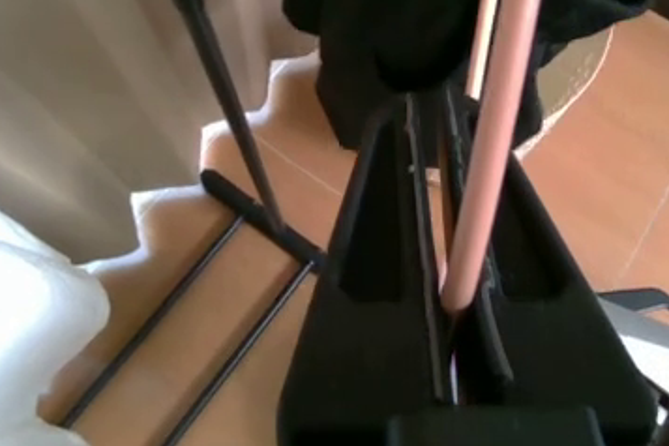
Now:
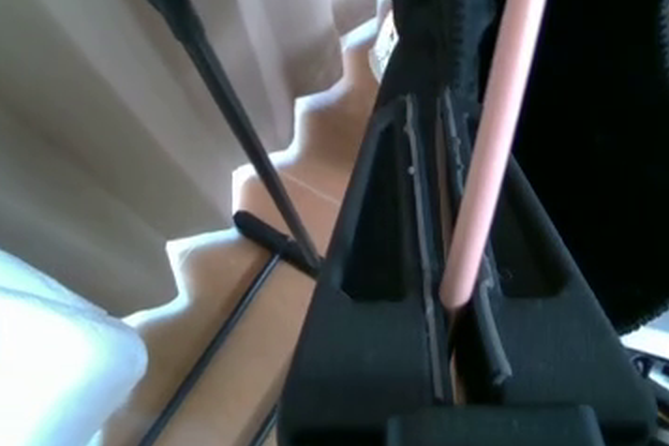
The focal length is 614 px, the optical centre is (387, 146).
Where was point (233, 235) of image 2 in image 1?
[198, 192]
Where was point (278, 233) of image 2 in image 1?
[245, 195]
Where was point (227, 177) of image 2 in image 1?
[197, 133]
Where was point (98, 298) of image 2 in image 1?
[61, 246]
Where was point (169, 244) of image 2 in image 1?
[133, 196]
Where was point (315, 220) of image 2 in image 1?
[283, 185]
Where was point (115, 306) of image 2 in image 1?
[76, 254]
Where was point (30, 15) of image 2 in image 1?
out of view
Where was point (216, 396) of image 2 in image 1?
[168, 349]
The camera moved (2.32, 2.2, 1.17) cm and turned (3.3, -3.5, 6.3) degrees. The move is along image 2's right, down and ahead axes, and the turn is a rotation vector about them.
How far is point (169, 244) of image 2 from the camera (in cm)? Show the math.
Same point in image 1: (133, 196)
Lens distortion: small
Corrected for the turn = (133, 196) rotated by (-3.3, 3.5, -6.3) degrees = (183, 255)
Parallax in x = 183 - 169 = 14 px
Pixels from centre = 183 - 387 = -204 px
Depth = (focal length · move right - pixels from centre · move ahead) / parallax = (614 · 2.32 - (-204) · 1.17) / 14 = (1424.48 - (-238.68)) / 14 = 1663.16 / 14 = 118.8 cm
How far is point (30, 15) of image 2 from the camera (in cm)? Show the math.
Same point in image 1: out of view, so can't triangulate
Depth ≈ 63.4 cm
